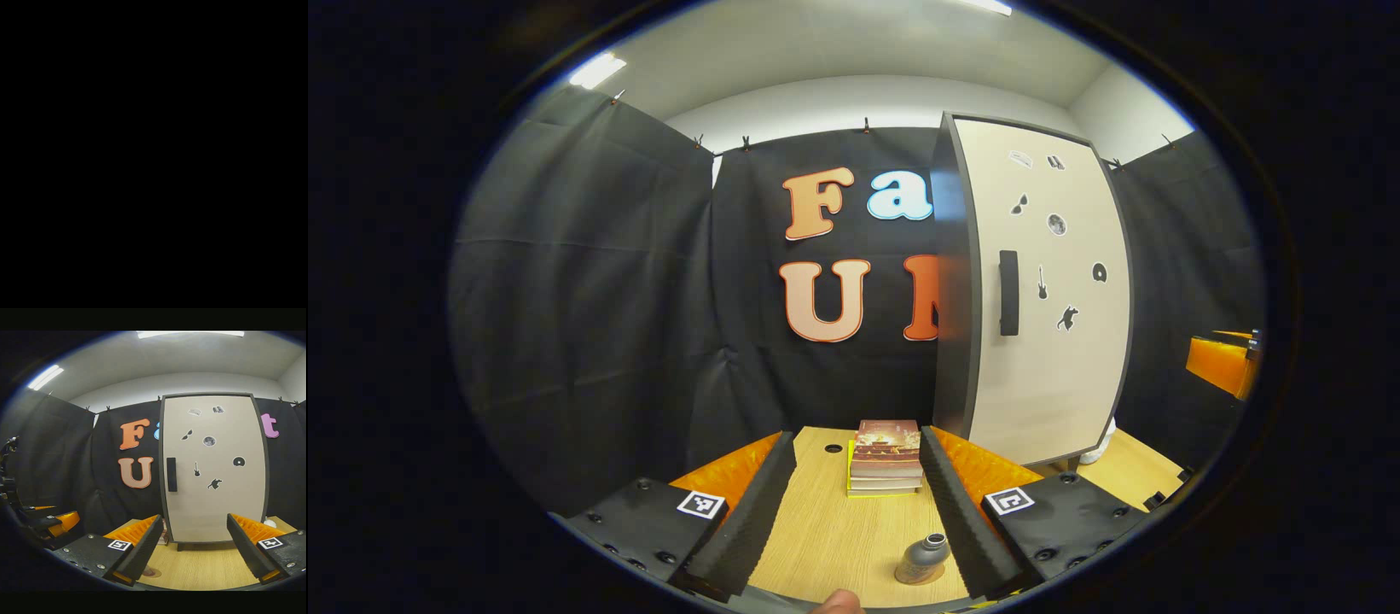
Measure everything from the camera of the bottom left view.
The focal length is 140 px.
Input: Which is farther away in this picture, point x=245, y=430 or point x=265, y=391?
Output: point x=265, y=391
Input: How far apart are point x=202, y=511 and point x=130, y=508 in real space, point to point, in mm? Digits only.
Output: 895
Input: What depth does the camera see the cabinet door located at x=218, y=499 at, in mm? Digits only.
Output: 431
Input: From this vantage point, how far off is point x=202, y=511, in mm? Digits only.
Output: 450
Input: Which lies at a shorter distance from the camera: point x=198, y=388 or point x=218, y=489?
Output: point x=218, y=489
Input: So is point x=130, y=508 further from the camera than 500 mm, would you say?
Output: yes
